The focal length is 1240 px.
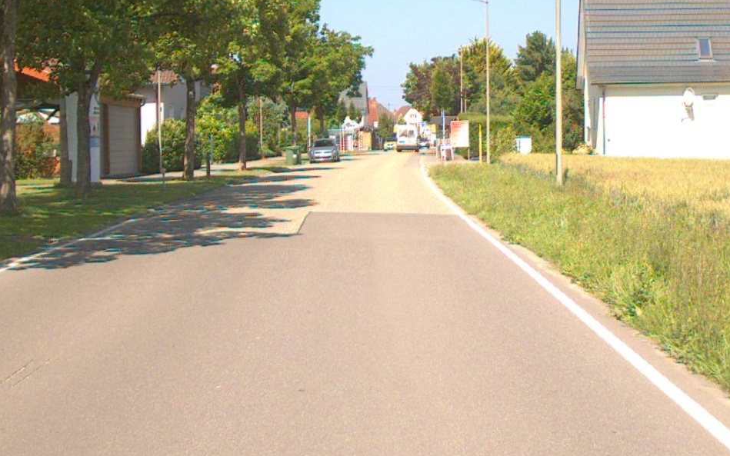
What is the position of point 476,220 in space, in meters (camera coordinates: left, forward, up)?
(-2.03, 22.68, 0.13)

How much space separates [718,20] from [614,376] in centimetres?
5902

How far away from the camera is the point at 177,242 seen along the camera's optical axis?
60.0 ft

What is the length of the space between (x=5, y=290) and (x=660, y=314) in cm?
685

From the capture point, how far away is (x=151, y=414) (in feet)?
23.4

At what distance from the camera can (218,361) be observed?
8681 millimetres

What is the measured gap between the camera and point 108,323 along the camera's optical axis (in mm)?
10522

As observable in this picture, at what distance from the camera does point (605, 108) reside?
62.5 metres

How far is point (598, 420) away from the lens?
6798 millimetres

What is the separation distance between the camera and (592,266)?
12.9m

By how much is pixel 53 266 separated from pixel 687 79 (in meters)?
51.3

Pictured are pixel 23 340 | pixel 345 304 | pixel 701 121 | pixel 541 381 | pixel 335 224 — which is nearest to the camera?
pixel 541 381

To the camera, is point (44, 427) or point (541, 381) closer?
point (44, 427)

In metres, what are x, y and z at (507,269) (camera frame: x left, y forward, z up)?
(-1.62, 14.17, -0.45)

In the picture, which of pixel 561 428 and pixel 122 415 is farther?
pixel 122 415

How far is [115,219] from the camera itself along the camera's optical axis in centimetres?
2405

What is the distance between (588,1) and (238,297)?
2191 inches

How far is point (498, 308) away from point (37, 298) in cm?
454

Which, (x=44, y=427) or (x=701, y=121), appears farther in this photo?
(x=701, y=121)

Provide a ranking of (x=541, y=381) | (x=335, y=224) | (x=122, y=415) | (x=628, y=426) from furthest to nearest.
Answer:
1. (x=335, y=224)
2. (x=541, y=381)
3. (x=122, y=415)
4. (x=628, y=426)

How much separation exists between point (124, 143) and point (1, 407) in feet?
144

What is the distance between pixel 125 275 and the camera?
13.9 meters

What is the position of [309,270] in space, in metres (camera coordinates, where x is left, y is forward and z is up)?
(0.62, 14.03, -0.45)
